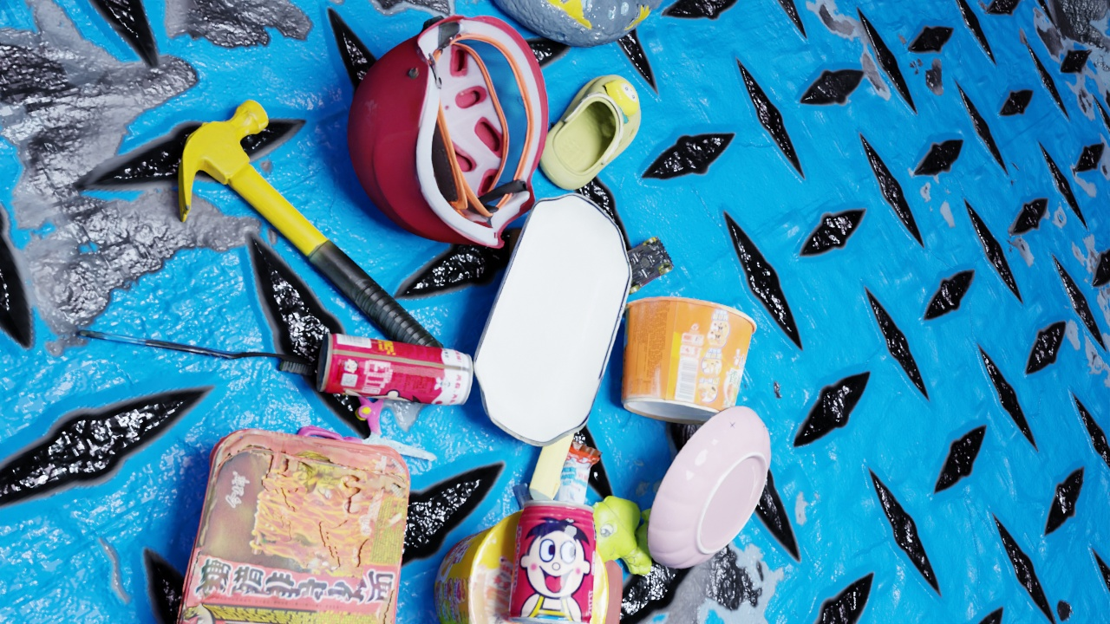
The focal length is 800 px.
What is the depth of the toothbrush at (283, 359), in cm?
68.1
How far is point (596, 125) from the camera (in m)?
0.92
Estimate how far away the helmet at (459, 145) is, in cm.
79.2
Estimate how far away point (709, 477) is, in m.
0.83
